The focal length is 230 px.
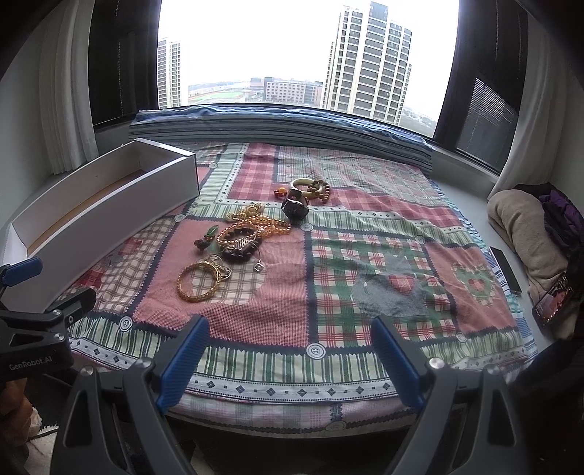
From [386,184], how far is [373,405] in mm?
580

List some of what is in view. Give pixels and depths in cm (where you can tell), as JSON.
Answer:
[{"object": "gold bead necklace", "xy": [255, 227]}, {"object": "blue bedding roll", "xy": [277, 121], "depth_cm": 66.9}, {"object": "long white box", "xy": [109, 212], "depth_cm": 28.9}, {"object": "gold bangle", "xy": [197, 283]}, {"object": "black watch", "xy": [295, 208], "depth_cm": 41.5}, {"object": "pale bangle", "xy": [308, 183]}]

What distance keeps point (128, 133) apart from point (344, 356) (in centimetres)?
105.7

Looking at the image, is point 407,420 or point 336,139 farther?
point 336,139

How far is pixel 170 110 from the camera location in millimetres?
668

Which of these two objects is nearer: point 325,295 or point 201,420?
point 201,420

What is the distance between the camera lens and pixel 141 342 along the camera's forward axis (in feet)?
0.729

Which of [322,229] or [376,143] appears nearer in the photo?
[322,229]

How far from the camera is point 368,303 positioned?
0.302m

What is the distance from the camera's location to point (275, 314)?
0.278 meters

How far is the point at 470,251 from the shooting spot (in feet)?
1.337

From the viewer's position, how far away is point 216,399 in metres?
0.197

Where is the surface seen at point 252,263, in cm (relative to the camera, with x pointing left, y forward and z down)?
(5.5, 34.2, 1.6)

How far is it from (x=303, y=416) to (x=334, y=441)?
0.068 m

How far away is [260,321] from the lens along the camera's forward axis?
0.272m

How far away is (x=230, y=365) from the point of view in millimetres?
227

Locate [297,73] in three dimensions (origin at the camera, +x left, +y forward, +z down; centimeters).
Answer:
(-3.7, 67.9, -70.4)

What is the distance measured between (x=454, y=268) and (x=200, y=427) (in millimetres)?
522
